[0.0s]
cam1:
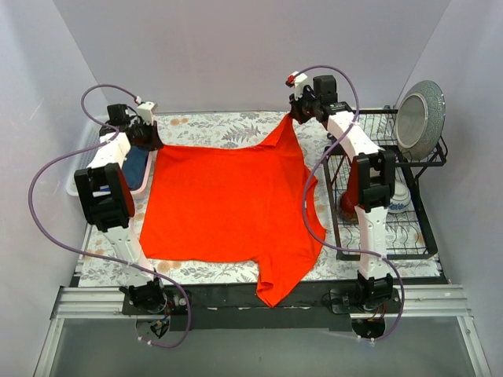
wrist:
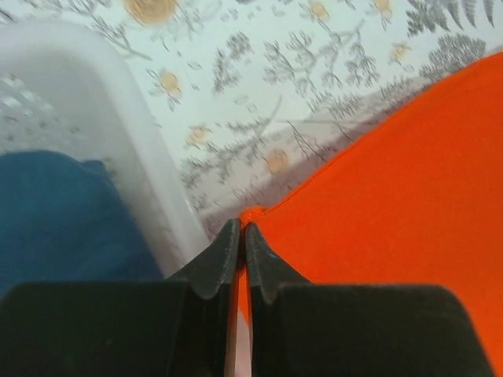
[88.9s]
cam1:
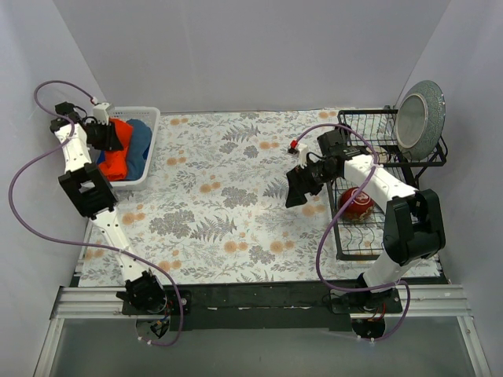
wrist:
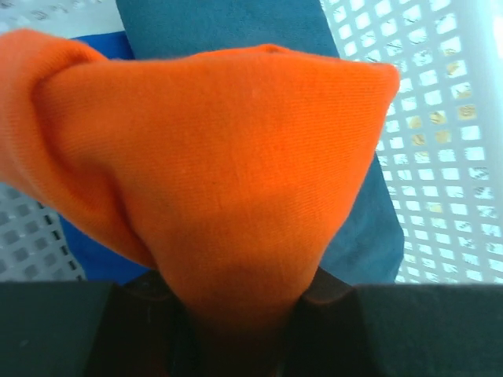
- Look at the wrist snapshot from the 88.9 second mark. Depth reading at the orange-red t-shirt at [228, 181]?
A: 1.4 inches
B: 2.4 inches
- B
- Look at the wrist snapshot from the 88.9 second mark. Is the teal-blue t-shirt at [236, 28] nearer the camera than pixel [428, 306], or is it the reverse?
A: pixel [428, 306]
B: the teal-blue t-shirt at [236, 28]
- A
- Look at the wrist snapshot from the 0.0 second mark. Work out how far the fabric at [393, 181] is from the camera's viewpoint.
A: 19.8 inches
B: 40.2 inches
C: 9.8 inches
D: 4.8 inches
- C
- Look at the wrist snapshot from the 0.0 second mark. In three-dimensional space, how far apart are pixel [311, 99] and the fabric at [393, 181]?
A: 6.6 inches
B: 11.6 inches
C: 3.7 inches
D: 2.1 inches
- C
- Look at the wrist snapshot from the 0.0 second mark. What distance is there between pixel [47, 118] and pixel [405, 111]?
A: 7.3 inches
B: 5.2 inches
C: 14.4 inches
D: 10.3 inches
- D
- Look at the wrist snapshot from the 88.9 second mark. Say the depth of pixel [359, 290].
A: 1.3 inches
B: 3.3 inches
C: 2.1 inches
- A
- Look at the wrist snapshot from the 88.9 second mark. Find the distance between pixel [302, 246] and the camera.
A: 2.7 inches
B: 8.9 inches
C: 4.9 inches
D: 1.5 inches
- A
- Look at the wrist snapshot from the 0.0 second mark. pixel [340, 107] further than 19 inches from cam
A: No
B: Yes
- A
